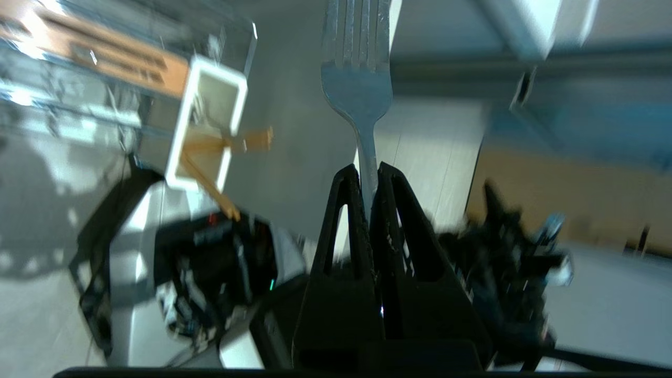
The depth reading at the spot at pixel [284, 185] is 40.6 cm.
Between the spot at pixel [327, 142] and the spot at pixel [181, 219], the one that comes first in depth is the spot at pixel [327, 142].
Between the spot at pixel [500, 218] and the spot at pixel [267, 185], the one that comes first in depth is the spot at pixel [267, 185].
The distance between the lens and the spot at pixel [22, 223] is 76.9 cm.
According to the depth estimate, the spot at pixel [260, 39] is 46.5 cm from the camera.
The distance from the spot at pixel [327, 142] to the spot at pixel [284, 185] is 8.0 cm.
